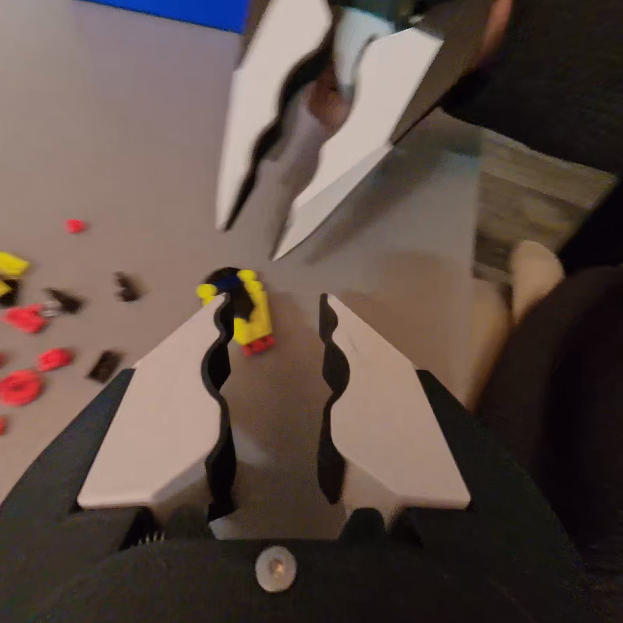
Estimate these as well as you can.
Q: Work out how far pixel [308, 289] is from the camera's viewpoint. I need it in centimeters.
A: ~20.9 centimeters
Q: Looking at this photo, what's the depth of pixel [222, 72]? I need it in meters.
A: ~0.291 meters
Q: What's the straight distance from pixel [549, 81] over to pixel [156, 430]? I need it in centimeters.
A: ~29.7 centimeters
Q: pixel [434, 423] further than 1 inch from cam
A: Yes
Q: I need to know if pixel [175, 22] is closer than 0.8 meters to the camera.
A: Yes
